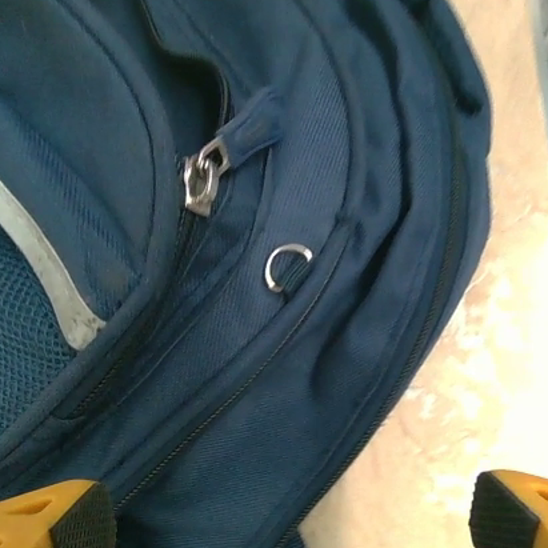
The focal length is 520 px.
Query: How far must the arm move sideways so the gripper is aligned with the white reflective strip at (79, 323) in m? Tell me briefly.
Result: Just about 0.05 m left.
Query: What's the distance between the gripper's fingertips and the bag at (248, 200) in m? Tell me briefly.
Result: Estimated at 0.08 m.
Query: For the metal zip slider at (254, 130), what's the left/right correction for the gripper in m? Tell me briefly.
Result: For the metal zip slider at (254, 130): 0.01 m left.
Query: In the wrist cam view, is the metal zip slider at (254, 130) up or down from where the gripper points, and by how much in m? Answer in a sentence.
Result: The metal zip slider at (254, 130) is 0.05 m up.
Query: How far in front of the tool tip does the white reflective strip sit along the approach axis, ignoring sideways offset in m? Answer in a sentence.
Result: The white reflective strip is 0.04 m ahead.
